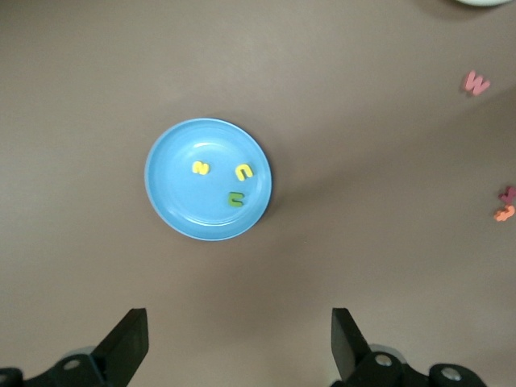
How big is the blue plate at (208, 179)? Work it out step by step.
Real span ≈ 19.7 cm
Edge pixels: (145, 179), (271, 179)
Apparent span = 271 - 145 = 126 px
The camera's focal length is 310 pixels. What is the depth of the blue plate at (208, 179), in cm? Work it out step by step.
Depth = focal length · real span / apparent span = 310 · 19.7 / 126 = 48.5 cm
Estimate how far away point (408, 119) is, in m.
0.475
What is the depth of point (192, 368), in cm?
62.4
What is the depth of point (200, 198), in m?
0.514
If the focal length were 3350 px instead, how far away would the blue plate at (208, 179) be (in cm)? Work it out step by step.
Depth = focal length · real span / apparent span = 3350 · 19.7 / 126 = 523.8 cm
